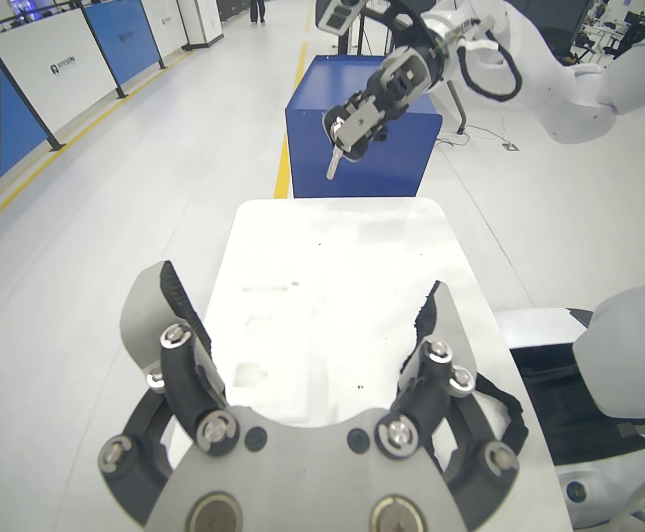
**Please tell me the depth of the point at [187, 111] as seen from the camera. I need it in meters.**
2.71

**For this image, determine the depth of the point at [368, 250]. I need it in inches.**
24

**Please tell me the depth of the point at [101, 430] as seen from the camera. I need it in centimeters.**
87

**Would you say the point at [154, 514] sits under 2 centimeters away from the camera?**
no

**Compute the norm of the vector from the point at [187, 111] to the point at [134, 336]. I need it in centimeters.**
350

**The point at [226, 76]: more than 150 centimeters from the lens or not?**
yes

